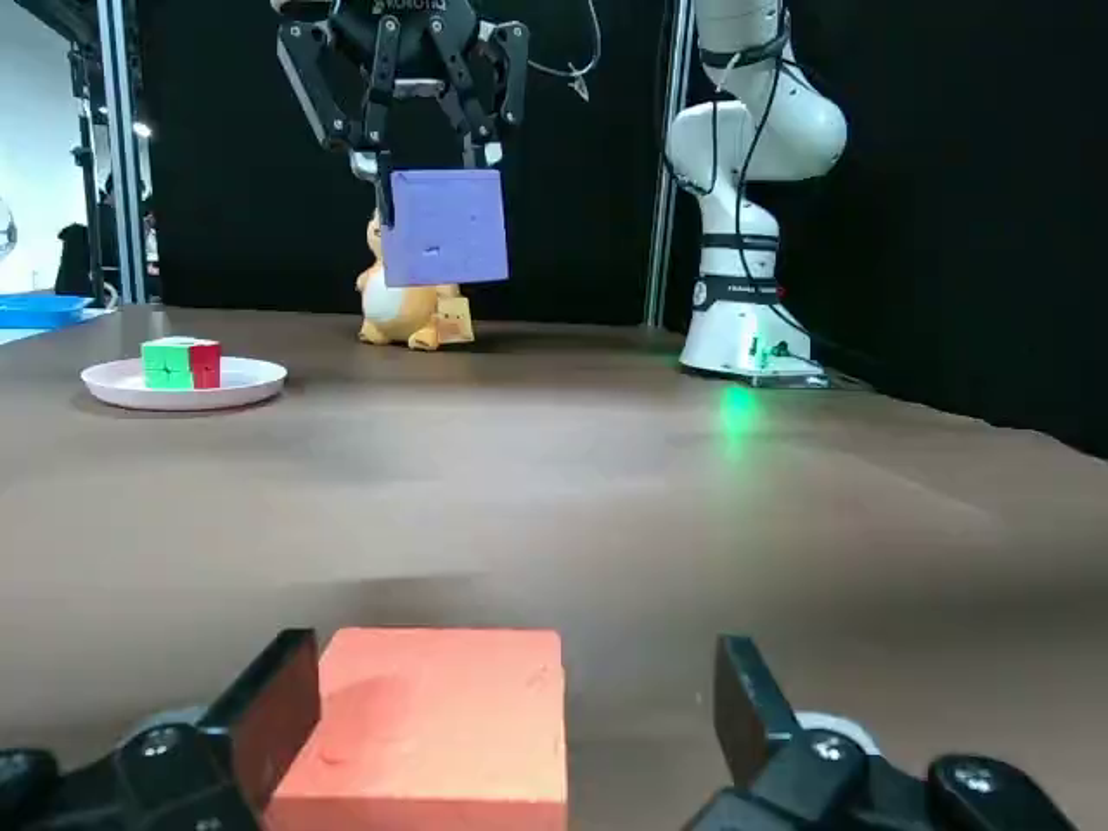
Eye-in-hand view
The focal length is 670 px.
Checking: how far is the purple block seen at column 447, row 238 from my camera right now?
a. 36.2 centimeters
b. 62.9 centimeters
a
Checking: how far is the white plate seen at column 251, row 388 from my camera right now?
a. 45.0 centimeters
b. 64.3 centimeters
b
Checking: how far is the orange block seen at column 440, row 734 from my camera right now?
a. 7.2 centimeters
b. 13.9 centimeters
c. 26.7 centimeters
b
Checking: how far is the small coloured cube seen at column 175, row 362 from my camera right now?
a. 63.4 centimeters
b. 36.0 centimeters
a
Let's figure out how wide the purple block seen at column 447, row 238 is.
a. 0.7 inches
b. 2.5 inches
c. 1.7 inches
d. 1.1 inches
b
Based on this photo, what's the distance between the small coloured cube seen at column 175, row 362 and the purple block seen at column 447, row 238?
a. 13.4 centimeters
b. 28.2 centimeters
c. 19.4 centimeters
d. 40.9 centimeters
d
